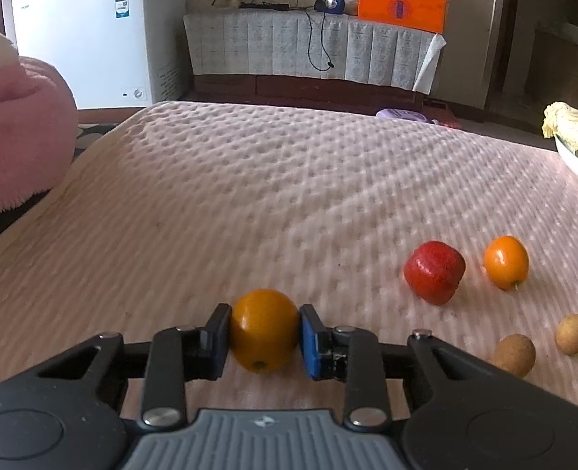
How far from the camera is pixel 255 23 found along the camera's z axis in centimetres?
140.5

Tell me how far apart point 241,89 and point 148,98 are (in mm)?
464

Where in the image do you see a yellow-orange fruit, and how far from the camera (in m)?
[264, 329], 0.128 m

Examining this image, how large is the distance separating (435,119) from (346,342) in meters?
1.827

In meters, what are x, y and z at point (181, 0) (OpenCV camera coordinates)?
(-0.561, -1.272, 1.519)

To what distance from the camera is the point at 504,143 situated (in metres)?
0.393

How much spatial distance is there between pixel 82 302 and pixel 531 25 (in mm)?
3889

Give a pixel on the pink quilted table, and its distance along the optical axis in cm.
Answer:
(267, 181), 27.7 cm

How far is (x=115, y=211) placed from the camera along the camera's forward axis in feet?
0.770

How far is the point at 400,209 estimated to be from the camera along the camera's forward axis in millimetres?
262

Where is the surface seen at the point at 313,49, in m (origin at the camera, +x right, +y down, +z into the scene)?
(0.124, -0.855, 1.455)

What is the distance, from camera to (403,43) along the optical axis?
53.90 inches

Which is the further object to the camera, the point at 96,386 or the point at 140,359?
the point at 140,359

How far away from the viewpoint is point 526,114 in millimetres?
2210

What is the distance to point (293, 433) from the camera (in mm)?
58

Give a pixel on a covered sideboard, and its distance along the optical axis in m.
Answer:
(274, 45), 1.468 m

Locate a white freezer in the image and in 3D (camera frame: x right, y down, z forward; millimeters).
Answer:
(89, 27), at (-907, -966, 1211)

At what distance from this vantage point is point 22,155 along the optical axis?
0.622 feet

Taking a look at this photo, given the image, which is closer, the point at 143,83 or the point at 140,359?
the point at 140,359

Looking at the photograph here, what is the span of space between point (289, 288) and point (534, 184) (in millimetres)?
316

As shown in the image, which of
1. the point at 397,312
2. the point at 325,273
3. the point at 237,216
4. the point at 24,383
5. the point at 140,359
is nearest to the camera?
the point at 24,383
